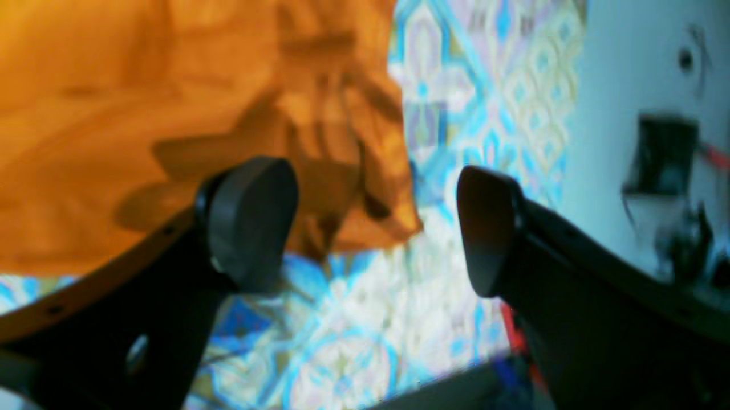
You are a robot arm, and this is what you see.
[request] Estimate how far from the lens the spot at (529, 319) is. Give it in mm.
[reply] roughly 73 mm
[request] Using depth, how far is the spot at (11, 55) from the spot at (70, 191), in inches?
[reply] roughly 2.2 in
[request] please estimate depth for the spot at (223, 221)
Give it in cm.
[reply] roughly 7.3 cm
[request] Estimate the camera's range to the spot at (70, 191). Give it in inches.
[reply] roughly 5.4 in
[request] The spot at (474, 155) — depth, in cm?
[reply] roughly 21.8 cm
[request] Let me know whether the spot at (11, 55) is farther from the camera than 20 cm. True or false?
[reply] false
